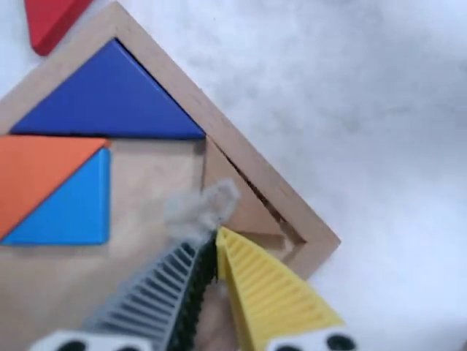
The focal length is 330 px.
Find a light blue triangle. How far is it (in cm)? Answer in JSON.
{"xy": [74, 217], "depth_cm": 11.6}
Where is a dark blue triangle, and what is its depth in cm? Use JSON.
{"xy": [111, 98], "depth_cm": 11.8}
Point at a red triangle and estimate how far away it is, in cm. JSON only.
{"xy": [51, 17], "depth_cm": 11.8}
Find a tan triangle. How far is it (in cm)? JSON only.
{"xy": [252, 219], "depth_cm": 12.4}
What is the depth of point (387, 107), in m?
0.136
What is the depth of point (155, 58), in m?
0.120
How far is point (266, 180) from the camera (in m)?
0.123
